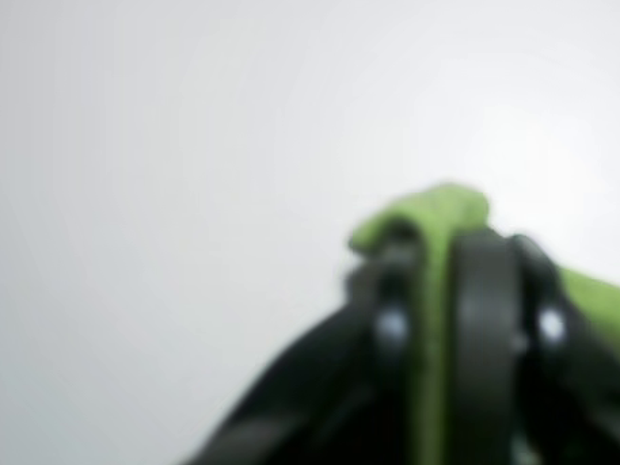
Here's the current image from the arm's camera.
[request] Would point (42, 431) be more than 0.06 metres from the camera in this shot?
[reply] Yes
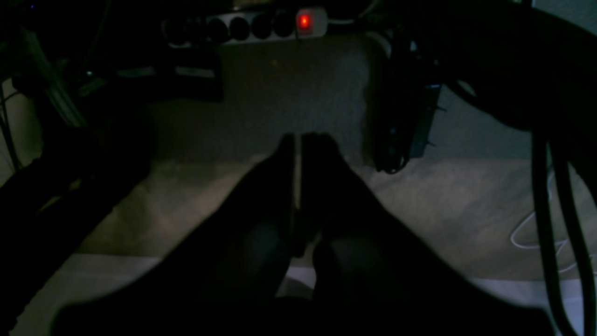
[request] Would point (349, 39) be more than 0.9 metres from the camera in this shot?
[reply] No
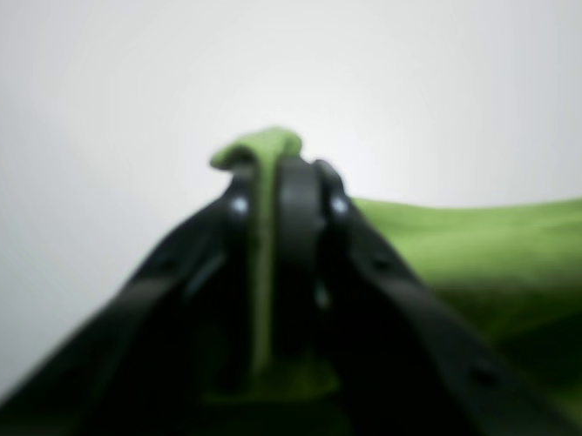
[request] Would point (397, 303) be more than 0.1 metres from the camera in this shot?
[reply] No
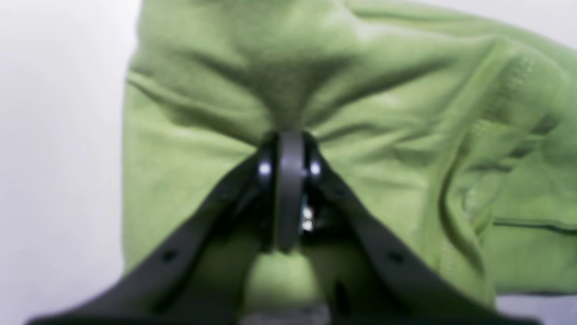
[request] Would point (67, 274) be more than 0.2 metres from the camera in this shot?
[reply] No
